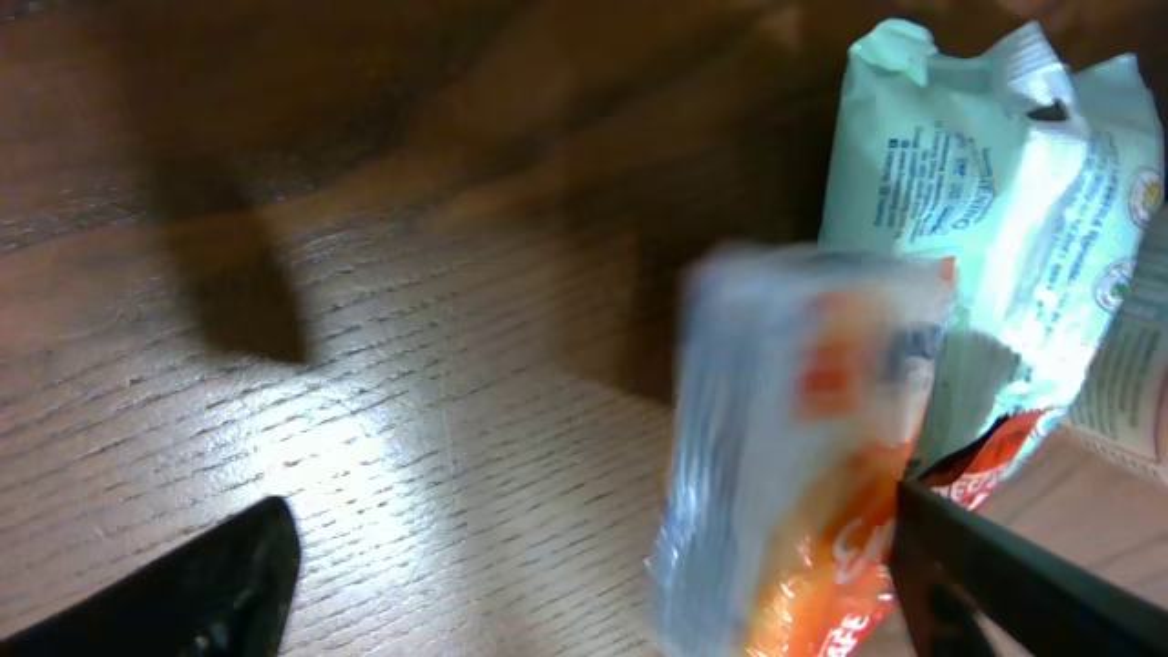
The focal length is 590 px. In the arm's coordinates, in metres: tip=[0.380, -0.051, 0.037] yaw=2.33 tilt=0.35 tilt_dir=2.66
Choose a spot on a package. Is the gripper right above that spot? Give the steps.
Package: pixel (999, 152)
Where the gripper would land: (512, 414)
Error right in the picture ≈ 0.093 m
Error up in the picture ≈ 0.060 m
Picture right, in the arm's axes = (cos(yaw), sin(yaw)) = (cos(2.33), sin(2.33)) = (-0.688, 0.725)
Picture up, in the arm's axes = (-sin(yaw), cos(yaw)) = (-0.725, -0.688)
Move = error right × picture right + error up × picture up = 0.093 × (-0.688, 0.725) + 0.060 × (-0.725, -0.688) = (-0.107, 0.026) m
Goal = tip + move = (0.380, -0.051) + (-0.107, 0.026) = (0.273, -0.025) m
Distance to move = √((-0.107)² + 0.026²) = 0.110 m
Lined up (within 0.02 m)? 0.110 ≥ 0.02, so no
